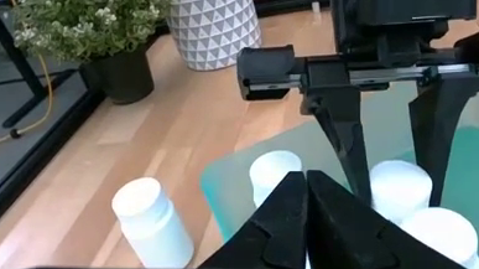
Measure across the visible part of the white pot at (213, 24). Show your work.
Actual span ≈ 12.1 cm
Opposite edges: (175, 40), (253, 4)
Apparent span = √((253 − 175)² + (40 − 4)²) = 86 px
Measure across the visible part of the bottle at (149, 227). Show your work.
Actual span ≈ 3.7 cm
Opposite edges: (128, 239), (177, 214)
Apparent span = √((177 − 128)² + (239 − 214)²) = 55 px
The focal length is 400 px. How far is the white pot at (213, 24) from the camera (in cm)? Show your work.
Distance = focal length × actual span / apparent span = 400 × 12.1 / 86 = 56.3 cm
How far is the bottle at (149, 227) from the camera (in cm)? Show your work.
Distance = focal length × actual span / apparent span = 400 × 3.7 / 55 = 26.9 cm
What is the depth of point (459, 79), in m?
0.225
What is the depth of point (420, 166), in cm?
24.2
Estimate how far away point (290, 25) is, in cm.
65.9
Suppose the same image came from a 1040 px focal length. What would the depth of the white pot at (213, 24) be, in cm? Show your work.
Distance = focal length × actual span / apparent span = 1040 × 12.1 / 86 = 146.3 cm
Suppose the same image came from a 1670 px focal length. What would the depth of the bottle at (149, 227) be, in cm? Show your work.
Distance = focal length × actual span / apparent span = 1670 × 3.7 / 55 = 112.3 cm
